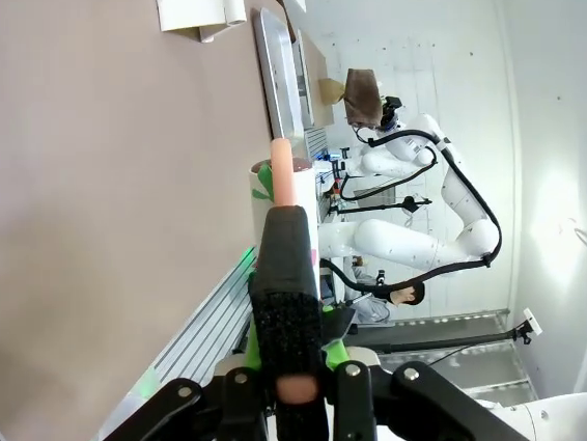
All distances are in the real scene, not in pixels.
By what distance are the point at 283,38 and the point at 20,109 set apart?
0.975m

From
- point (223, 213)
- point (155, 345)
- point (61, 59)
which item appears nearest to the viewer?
point (61, 59)

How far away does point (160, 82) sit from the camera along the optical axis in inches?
16.26

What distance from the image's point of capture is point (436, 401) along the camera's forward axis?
87 millimetres

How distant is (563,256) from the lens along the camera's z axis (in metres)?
2.680

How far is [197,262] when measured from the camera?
477 millimetres

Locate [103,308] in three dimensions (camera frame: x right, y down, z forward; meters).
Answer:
(-0.168, 0.076, 0.294)

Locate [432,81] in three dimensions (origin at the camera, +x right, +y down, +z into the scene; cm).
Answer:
(155.8, -157.7, 383.1)

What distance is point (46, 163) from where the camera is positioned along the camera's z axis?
243 mm

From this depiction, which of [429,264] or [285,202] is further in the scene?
[429,264]

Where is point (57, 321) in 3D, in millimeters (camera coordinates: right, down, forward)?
(-180, 75, 240)

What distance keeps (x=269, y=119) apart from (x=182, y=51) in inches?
16.11

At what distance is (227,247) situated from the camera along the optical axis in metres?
0.576

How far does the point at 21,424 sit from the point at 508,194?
4623mm

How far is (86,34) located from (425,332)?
463.4 cm

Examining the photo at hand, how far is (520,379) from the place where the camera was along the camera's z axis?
3.134 m

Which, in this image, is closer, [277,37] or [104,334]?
[104,334]

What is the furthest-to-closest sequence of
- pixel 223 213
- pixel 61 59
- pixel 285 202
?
1. pixel 223 213
2. pixel 61 59
3. pixel 285 202

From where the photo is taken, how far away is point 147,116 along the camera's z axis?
1.269ft

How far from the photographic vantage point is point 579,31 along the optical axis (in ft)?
6.268

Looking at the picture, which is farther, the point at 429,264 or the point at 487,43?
the point at 487,43

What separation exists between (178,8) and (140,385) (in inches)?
20.76

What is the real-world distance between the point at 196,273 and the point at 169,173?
13.3 centimetres
